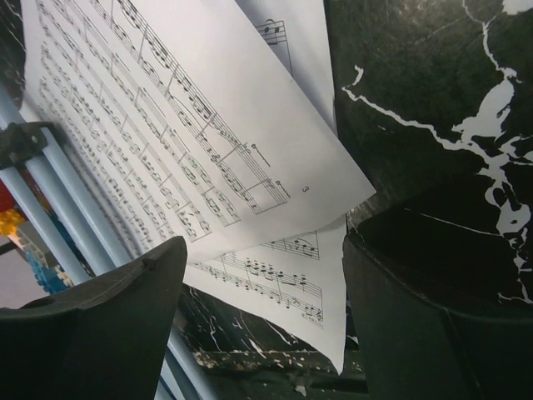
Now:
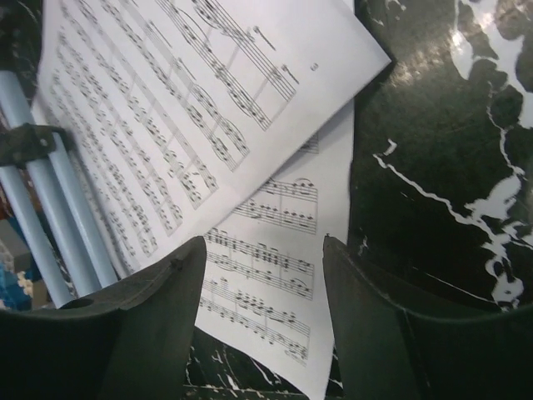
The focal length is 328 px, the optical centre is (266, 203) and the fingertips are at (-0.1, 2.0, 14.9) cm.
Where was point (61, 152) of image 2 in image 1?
[54, 147]
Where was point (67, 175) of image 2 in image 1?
[65, 170]
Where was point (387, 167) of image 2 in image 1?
[358, 98]
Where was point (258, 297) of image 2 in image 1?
[267, 263]
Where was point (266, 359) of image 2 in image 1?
[284, 322]
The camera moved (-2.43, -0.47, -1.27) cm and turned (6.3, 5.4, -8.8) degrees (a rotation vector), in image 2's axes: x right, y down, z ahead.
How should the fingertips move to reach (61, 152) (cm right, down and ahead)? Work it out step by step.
Match in image 1: (54, 147)
Lens distortion: small
With the camera's turn undone = (54, 147) rotated by (-6.3, -5.4, 8.8) degrees = (21, 145)
Disparity in x = 21 − 61 = -40 px
Pixels from centre = 21 − 266 = -245 px
Depth = (focal length × move right − pixels from centre × move ahead) ÷ disparity = (328 × (-2.43) − (-245) × (-1.27)) ÷ (-40) = (-797.04 − 311.15) ÷ (-40) = -1108.19 ÷ (-40) = 27.7 cm
Right of the camera ≈ -17.6 cm
Down from the camera ≈ -4.3 cm
From the fingertips = (right, down, depth) − fingertips = (-17.6, -4.3, 27.7) − (-0.1, 2.0, 14.9) = (-17.5, -6.3, 12.8) cm
If I closed now, would that point be between the fingertips? no
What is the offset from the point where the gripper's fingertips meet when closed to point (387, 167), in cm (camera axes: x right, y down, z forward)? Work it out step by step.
Match in image 1: (358, 98)
Lens distortion: small
With the camera's turn undone = (358, 98) rotated by (-6.3, -5.4, 8.8) degrees = (335, 150)
Disparity in x = 335 − 387 = -52 px
Pixels from centre = 335 − 266 = 69 px
Depth = (focal length × move right − pixels from centre × move ahead) ÷ disparity = (328 × (-2.43) − 69 × (-1.27)) ÷ (-52) = (-797.04 − (-87.63)) ÷ (-52) = -709.41 ÷ (-52) = 13.6 cm
Right of the camera = (x − centre x) × depth ÷ focal length = (387 − 266) × 13.6 ÷ 328 = 5.0 cm
Down from the camera = (y − centre y) × depth ÷ focal length = (167 − 203) × 13.6 ÷ 328 = -1.5 cm
From the fingertips = (right, down, depth) − fingertips = (5.0, -1.5, 13.6) − (-0.1, 2.0, 14.9) = (5.1, -3.5, -1.3) cm
If I closed now, would that point be between the fingertips? no
